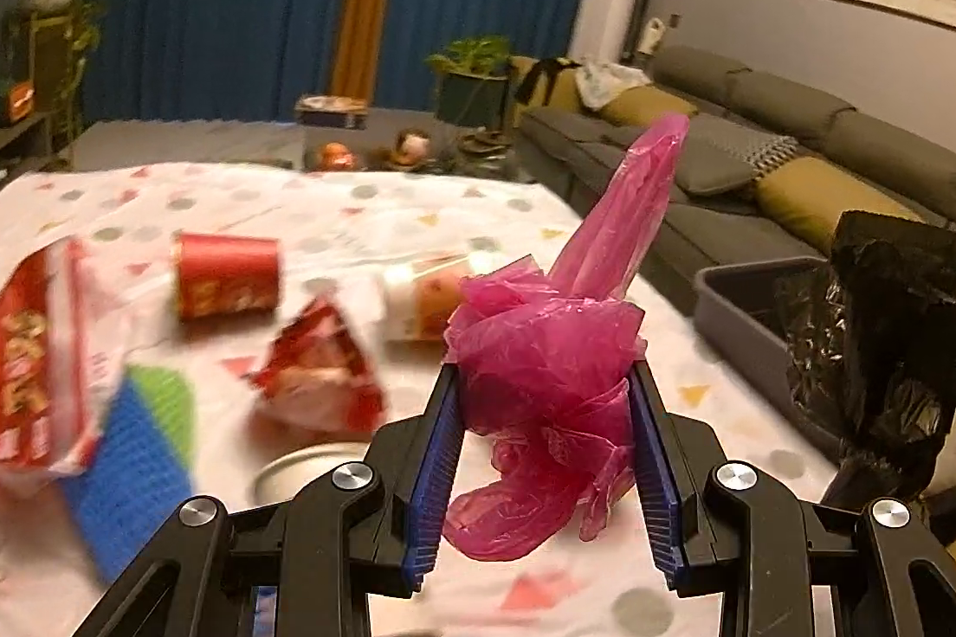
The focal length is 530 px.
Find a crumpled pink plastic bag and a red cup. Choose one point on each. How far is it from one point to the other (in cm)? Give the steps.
Crumpled pink plastic bag: at (552, 373), depth ≈ 10.4 cm
Red cup: at (228, 273), depth ≈ 31.7 cm
Gap across the image ≈ 22.1 cm
Depth gap = 31.7 - 10.4 = 21.3 cm
Distance = sqrt(gap across the image^2 + depth gap^2) = sqrt(22.1^2 + 21.3^2) = 30.7 cm
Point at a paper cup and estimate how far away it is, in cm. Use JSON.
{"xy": [427, 295], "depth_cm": 34.8}
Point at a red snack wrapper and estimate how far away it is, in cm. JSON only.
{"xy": [319, 382], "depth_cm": 24.0}
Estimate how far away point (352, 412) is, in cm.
26.1
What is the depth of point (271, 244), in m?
0.349
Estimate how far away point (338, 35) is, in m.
2.788
